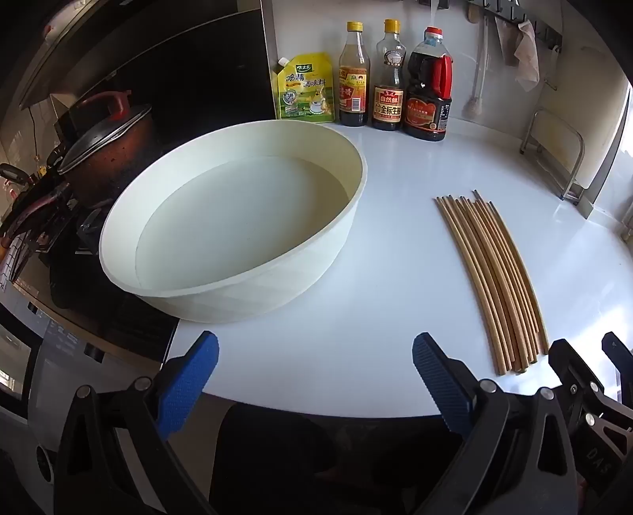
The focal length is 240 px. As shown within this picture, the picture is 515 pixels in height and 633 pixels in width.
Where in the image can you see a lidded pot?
[103,151]

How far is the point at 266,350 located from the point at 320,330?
49 millimetres

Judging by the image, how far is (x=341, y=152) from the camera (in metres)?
0.258

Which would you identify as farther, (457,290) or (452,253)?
(452,253)

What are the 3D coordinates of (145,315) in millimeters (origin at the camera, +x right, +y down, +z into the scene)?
(-183, 53, 211)

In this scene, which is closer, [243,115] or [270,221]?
[270,221]

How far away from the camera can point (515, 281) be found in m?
0.205

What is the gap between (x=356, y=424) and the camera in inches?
5.89

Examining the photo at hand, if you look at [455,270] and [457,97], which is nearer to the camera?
[455,270]

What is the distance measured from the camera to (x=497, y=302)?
194 millimetres

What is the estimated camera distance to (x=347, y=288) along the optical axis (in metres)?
0.221

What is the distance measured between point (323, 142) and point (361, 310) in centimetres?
20.9

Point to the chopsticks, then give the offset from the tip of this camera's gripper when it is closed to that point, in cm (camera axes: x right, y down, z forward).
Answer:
[495,277], offset (19.5, -2.2, 8.0)

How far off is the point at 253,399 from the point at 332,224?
143 millimetres

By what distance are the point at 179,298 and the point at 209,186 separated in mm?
223

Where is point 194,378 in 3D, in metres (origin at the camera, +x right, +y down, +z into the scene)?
(-0.048, 0.045, 0.081)

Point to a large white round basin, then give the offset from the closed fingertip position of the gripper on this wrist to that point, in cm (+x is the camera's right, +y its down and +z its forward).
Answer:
(237,222), offset (-8.4, -8.2, 12.0)

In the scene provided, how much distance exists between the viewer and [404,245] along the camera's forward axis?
25.1 cm

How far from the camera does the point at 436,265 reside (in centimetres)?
23.2

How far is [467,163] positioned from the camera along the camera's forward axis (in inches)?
14.67
